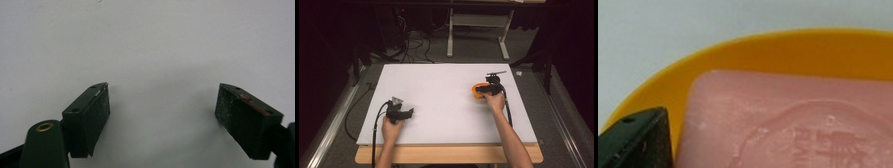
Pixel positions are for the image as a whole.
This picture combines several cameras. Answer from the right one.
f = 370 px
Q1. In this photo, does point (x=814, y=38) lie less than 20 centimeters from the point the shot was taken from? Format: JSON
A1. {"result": true}

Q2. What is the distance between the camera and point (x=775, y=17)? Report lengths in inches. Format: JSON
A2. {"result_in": 6.9}

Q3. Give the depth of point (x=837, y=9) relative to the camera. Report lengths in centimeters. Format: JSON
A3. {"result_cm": 17.0}

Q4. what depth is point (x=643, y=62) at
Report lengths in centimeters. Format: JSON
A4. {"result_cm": 18.6}

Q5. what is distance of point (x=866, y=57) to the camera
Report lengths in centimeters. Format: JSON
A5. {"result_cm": 10.1}

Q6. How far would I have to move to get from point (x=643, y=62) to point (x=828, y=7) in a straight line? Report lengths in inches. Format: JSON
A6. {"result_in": 3.6}

